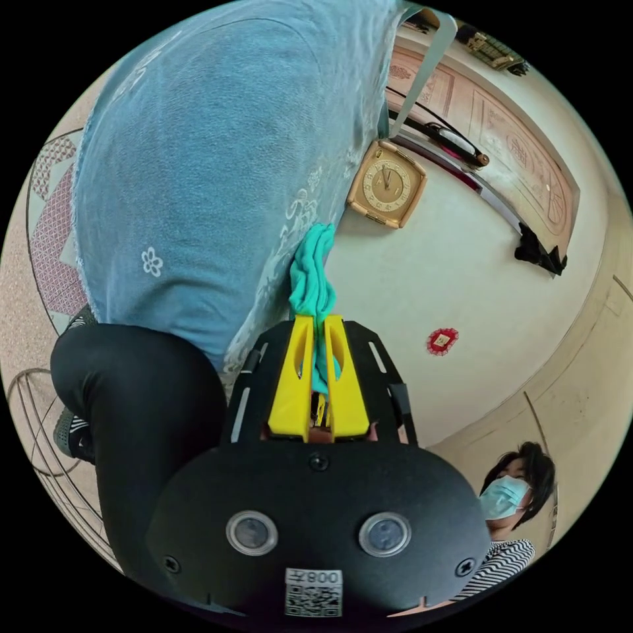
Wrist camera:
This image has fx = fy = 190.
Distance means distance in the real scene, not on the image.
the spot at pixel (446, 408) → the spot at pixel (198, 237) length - 14.1 feet
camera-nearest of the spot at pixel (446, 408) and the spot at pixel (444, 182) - The spot at pixel (444, 182)
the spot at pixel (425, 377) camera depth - 8.6 feet
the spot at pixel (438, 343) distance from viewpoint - 7.4 feet
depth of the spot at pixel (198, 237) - 0.6 feet
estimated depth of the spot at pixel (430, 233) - 5.1 feet
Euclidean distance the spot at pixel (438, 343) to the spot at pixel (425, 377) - 2.3 feet
